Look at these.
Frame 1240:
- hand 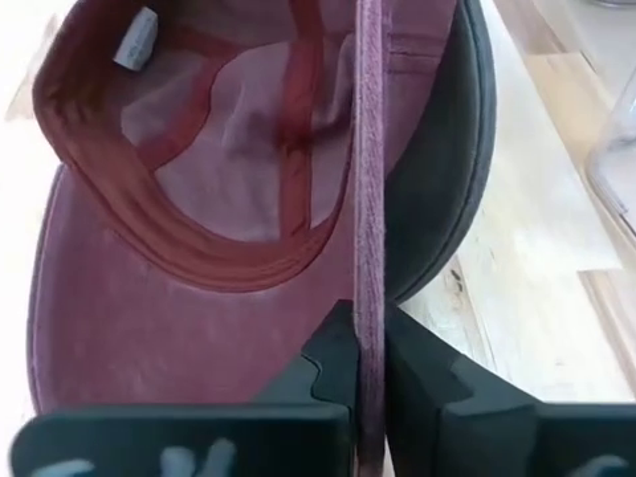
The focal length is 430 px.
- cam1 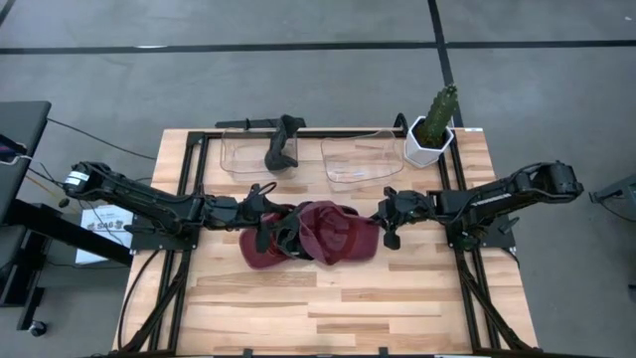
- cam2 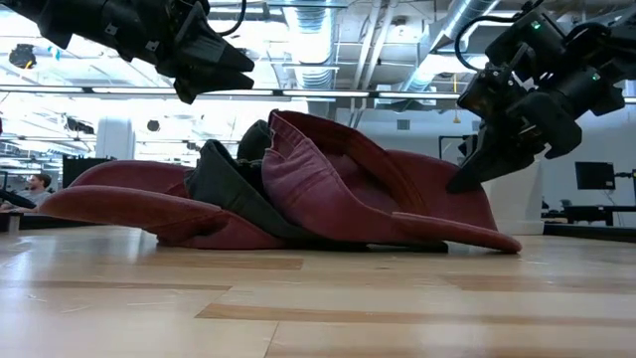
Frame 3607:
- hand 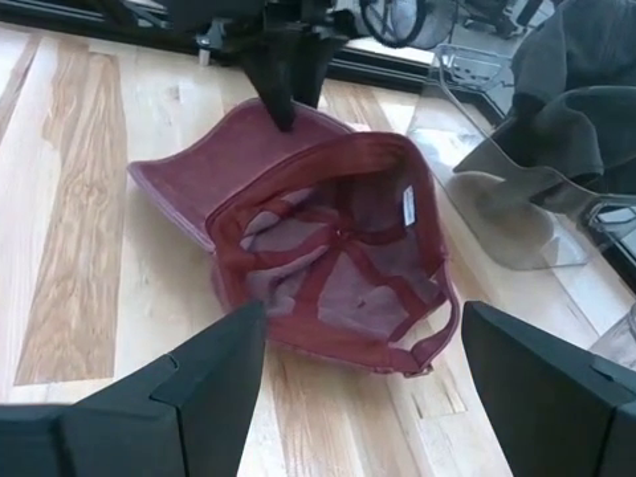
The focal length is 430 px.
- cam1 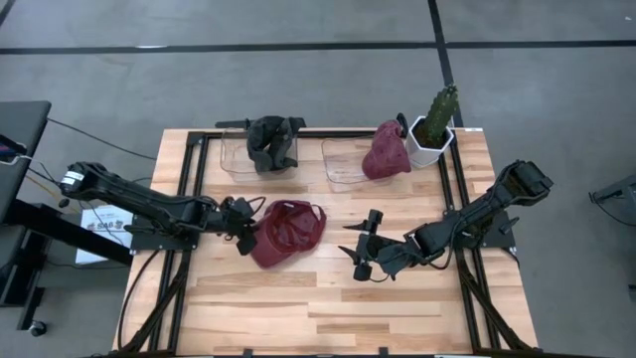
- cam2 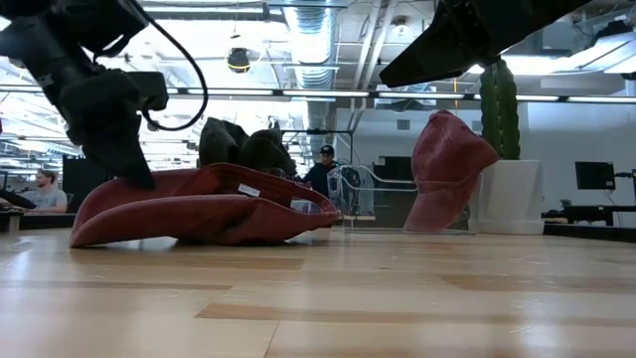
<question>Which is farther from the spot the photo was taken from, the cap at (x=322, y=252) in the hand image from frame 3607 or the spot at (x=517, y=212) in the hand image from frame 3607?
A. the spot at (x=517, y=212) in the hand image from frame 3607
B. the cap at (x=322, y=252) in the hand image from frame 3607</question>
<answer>A.</answer>
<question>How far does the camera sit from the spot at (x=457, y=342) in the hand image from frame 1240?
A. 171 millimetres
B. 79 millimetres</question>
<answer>A.</answer>
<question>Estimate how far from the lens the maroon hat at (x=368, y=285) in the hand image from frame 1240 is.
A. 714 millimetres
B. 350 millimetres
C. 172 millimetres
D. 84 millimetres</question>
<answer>D.</answer>
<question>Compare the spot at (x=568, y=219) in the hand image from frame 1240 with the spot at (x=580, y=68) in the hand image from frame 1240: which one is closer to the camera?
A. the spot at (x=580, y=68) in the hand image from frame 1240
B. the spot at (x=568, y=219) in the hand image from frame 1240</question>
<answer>B.</answer>
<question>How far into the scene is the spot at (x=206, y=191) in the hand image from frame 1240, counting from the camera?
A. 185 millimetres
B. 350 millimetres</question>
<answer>A.</answer>
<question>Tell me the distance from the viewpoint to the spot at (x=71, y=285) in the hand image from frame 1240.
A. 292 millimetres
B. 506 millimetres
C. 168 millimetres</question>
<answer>C.</answer>
